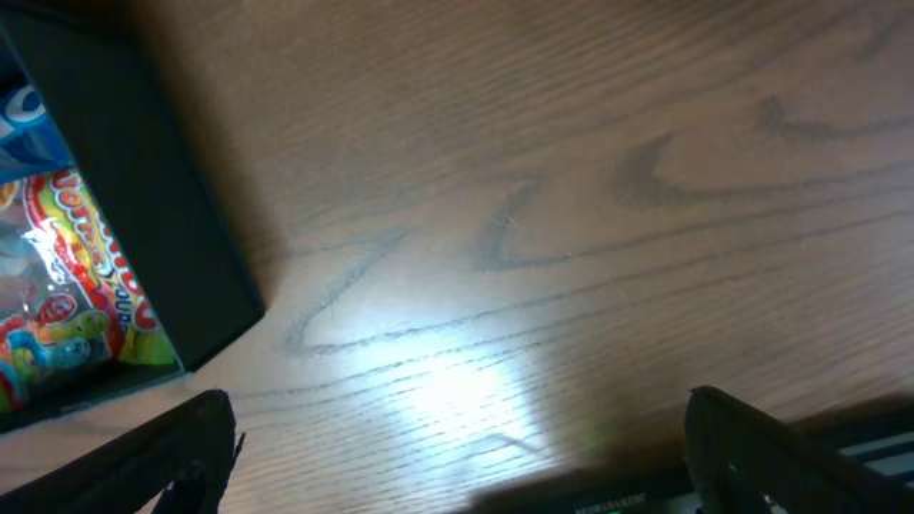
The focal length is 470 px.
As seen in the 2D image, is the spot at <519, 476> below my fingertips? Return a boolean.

True

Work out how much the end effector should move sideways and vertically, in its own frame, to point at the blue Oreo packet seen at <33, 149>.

Left 22.5 centimeters; up 2.1 centimeters

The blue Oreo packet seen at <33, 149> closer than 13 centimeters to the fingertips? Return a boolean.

False

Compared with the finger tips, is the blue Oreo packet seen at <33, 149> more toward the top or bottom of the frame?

Top

